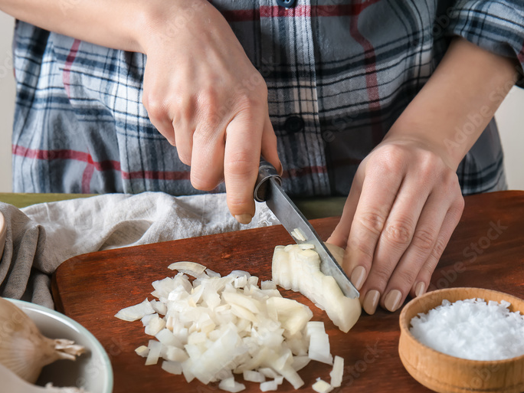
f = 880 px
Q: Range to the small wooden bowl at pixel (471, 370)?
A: around 20.5 inches
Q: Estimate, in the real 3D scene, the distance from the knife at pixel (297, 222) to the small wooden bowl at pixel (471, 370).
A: around 6.9 inches
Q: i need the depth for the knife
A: around 24.9 inches
